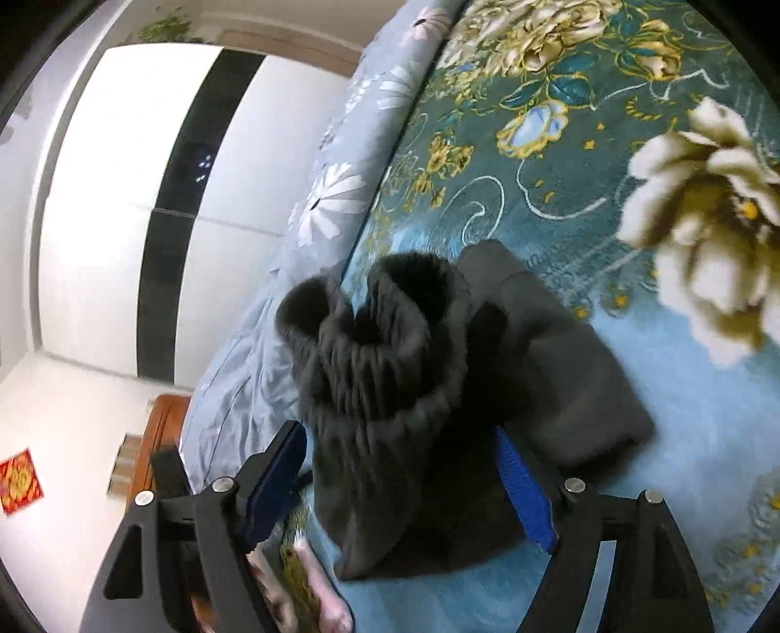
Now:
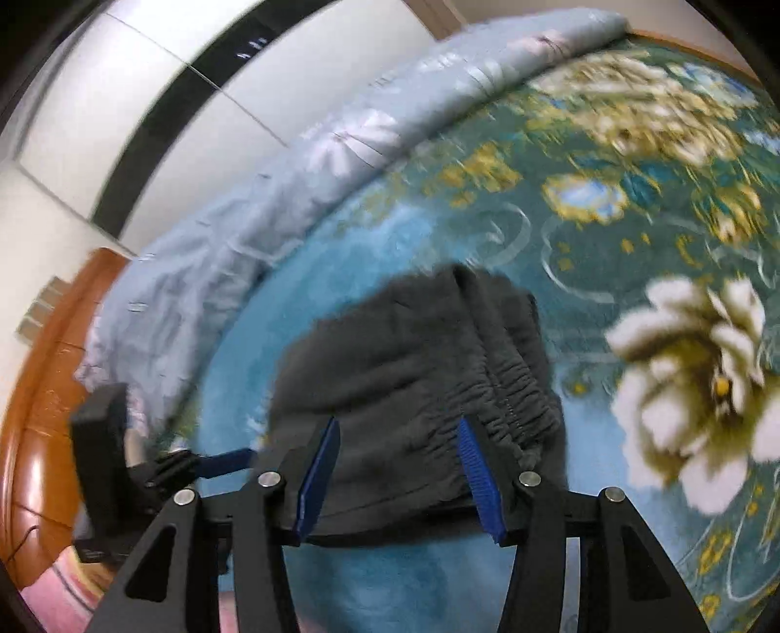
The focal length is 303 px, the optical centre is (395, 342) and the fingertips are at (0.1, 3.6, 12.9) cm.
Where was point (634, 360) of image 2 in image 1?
[656, 241]
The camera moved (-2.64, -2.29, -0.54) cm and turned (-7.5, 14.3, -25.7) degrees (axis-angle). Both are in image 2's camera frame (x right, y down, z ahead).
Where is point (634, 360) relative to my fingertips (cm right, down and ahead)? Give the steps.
Same point in image 1: (656, 241)
Lens distortion: too large to triangulate
Depth by eye ≈ 15.0 cm
Right of the camera ≈ 15.5 cm
Down from the camera ≈ 1.1 cm
Offset = (right, down, depth) − fingertips = (15.5, 1.1, 15.0) − (0.1, 3.6, 12.9) = (15.4, -2.5, 2.1) cm
If I closed now, would that point be between the fingertips? no
